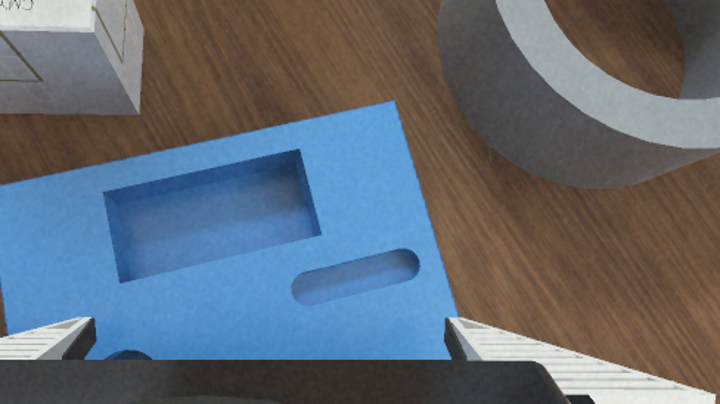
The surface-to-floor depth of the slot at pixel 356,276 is 0.006 m.
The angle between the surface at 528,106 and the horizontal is 90°.
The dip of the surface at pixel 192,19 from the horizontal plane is 0°.
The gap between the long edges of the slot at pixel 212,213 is 0.025 m.
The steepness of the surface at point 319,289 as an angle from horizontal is 0°.
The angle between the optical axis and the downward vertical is 15°.
